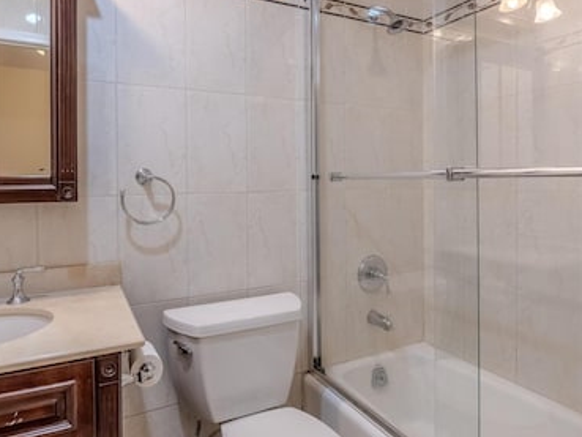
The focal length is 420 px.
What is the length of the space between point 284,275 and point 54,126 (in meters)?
1.00

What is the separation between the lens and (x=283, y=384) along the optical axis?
1485mm

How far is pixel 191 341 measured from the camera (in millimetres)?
1342

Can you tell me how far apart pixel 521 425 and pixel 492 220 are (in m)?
0.74

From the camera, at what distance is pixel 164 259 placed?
1477 millimetres

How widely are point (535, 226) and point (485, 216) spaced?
0.17 m

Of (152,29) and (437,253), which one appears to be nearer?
(152,29)

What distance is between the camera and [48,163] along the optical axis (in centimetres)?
119

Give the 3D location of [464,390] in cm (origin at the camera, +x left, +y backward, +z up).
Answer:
(-57, -147, -57)

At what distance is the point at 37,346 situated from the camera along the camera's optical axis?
2.95 feet

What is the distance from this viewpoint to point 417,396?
1576 mm

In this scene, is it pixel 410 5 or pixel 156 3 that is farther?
pixel 410 5

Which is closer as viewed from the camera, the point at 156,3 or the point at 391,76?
the point at 156,3

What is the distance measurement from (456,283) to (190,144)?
1.13 meters

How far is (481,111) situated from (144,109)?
1287 millimetres

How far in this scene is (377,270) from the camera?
1770 mm

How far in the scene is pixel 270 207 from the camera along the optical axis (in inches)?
66.1

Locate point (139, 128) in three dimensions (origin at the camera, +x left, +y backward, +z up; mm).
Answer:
(525, -1391, 313)

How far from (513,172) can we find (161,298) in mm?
1189

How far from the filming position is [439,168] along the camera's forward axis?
1.54m

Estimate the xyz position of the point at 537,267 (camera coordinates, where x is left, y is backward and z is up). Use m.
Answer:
(-0.91, -1.61, -0.17)
